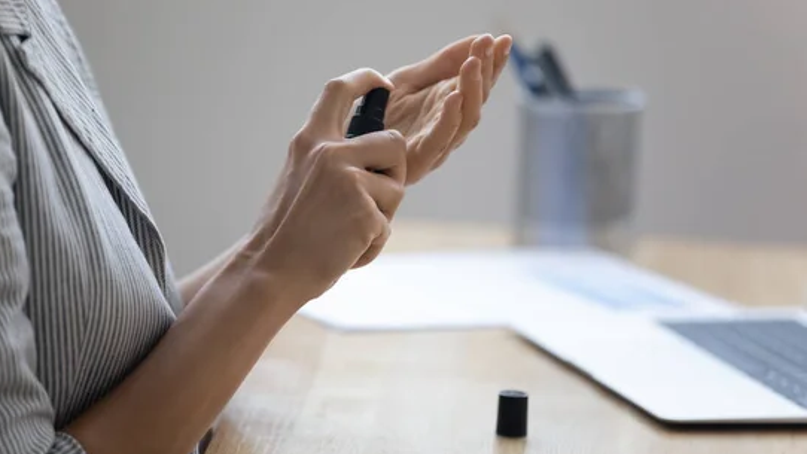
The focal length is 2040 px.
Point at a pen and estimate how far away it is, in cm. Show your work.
Pixel: (554, 73)
Endpoints: (542, 46), (568, 98)
Span in the image = √((568 − 542)² + (98 − 46)²) = 58 px
Physical span ≈ 3.8 cm
Distance from the camera = focal length × physical span ÷ span in the image = 2040 × 3.8 ÷ 58 = 133.7 cm
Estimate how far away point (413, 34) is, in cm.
172.2
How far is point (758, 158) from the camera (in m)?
1.702
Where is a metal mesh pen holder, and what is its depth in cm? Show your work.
Pixel: (579, 170)
Endpoints: (566, 246), (591, 91)
Span in the image = √((591 − 566)² + (246 − 91)²) = 157 px
Physical span ≈ 10.1 cm
Distance from the camera = focal length × physical span ÷ span in the image = 2040 × 10.1 ÷ 157 = 131.2 cm
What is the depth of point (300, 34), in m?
1.740
